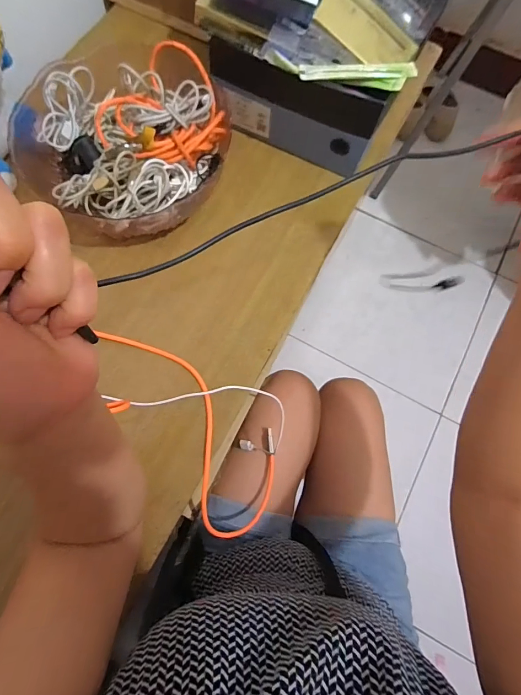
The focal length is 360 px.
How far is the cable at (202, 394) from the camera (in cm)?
47.0
